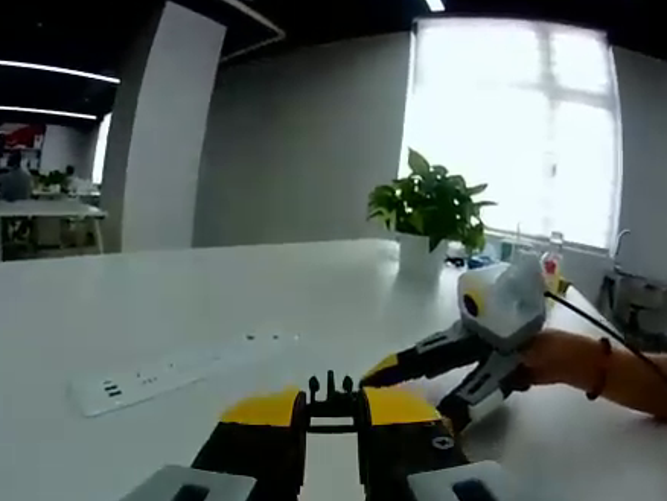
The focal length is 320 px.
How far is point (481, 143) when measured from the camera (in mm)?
2135

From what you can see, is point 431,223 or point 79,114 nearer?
point 431,223

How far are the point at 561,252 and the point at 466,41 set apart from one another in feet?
7.309

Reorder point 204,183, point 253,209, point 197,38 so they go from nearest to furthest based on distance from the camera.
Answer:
1. point 197,38
2. point 253,209
3. point 204,183

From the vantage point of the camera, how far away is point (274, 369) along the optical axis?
33.7cm

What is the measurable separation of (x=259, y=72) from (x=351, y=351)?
11.355ft

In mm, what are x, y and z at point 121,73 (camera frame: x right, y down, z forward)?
(-1882, -1564, 2082)

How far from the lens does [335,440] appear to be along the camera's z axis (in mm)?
233

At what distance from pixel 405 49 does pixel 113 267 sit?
267.8cm

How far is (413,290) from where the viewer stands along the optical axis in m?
0.774

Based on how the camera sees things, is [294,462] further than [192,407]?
No

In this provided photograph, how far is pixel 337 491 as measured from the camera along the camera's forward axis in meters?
0.177

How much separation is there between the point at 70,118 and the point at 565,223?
21.527 feet

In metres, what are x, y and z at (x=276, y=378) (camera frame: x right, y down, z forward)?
(-0.059, 0.136, 0.319)

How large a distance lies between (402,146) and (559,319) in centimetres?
200.5

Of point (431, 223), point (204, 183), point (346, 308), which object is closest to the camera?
point (346, 308)

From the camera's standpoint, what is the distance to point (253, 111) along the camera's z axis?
10.178ft

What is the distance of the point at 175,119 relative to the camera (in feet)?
7.300

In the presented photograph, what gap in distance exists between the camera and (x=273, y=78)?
9.738ft

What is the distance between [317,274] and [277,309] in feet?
0.980

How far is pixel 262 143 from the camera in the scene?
3.054 meters

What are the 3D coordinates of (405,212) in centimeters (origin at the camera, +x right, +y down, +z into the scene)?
(21.3, -11.1, 92.6)

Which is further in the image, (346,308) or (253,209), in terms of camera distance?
(253,209)
